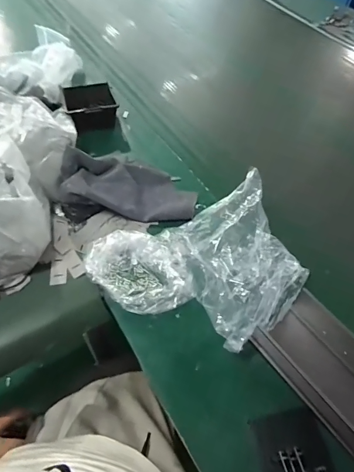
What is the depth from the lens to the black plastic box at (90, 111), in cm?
81.8
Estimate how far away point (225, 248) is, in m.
0.54
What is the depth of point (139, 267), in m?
0.56
